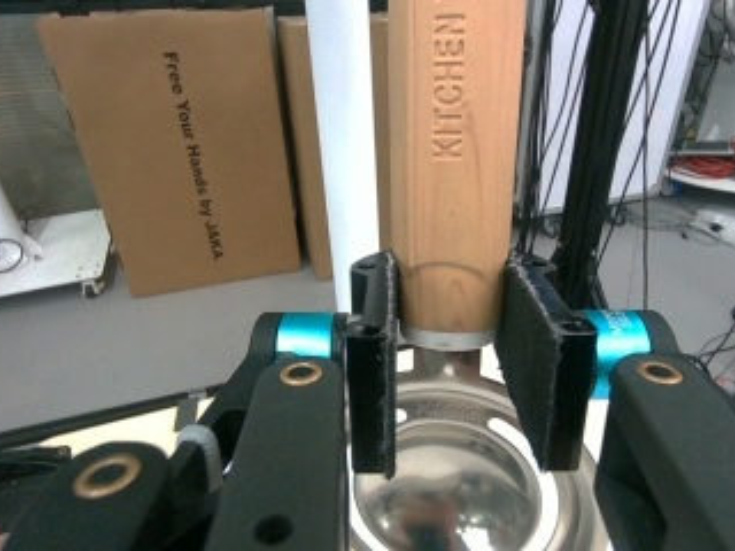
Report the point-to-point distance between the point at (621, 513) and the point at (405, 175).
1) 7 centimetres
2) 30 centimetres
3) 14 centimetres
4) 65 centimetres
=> 1
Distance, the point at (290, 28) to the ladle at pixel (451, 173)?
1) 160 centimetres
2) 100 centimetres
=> 1
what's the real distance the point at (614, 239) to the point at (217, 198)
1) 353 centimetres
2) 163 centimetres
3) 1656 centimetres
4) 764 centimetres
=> 2
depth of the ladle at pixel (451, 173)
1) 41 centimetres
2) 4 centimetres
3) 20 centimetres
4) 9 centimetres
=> 4
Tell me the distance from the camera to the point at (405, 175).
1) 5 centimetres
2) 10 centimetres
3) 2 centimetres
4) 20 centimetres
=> 2
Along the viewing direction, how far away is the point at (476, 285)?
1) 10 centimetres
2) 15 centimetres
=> 1
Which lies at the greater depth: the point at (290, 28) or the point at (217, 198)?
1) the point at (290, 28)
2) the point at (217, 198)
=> 2
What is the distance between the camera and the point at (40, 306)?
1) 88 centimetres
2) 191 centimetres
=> 2
